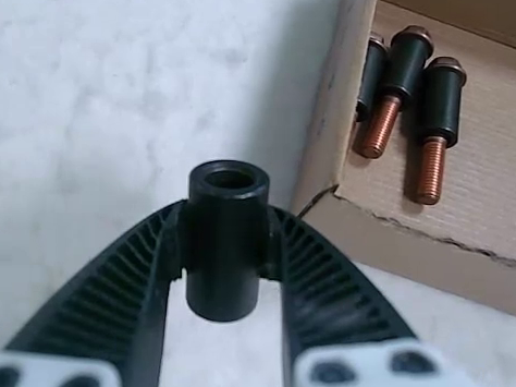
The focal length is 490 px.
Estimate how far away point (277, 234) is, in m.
0.12
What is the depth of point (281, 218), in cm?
12.5
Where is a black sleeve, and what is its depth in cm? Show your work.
Position in the image: (229, 253)
Opposite edges: (225, 160), (225, 322)
Apparent size = 322 - 160 = 162 px
Actual size ≈ 4.3 cm
Distance = focal length · actual size / apparent size = 490 · 4.3 / 162 = 13.0 cm
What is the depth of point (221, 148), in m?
0.21
